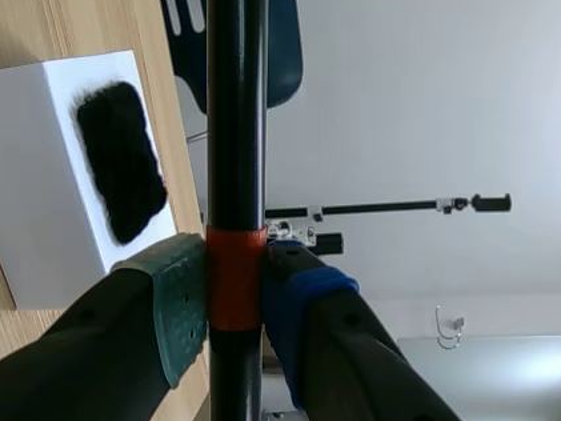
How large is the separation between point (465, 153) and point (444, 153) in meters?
0.072

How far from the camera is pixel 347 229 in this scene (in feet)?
6.888

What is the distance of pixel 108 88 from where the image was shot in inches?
13.67

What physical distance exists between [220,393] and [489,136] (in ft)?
6.013

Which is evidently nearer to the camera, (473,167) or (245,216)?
(245,216)

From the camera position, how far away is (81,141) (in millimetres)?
314

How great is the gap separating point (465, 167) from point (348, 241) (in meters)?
0.548

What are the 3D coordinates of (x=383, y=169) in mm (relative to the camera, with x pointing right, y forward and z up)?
(374, 1913, 146)

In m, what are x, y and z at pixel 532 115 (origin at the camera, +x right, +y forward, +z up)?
(0.822, 1.708, 0.310)

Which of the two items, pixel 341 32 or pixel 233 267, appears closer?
pixel 233 267

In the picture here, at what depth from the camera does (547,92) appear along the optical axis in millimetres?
1659

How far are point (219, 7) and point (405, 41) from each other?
5.430ft

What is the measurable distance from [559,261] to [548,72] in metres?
0.811

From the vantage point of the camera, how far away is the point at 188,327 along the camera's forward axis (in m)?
0.104

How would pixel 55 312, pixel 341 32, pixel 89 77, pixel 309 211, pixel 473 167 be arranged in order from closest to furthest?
pixel 89 77 → pixel 55 312 → pixel 309 211 → pixel 341 32 → pixel 473 167

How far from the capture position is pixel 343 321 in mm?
86

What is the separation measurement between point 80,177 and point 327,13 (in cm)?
144.8

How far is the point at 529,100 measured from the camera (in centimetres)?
168.1

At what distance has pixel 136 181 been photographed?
13.97 inches

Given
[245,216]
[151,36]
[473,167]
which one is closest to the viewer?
[245,216]

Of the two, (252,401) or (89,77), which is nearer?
(252,401)

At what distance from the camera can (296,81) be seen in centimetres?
105.1

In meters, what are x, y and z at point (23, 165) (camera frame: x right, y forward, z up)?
(-0.153, 0.311, 0.026)
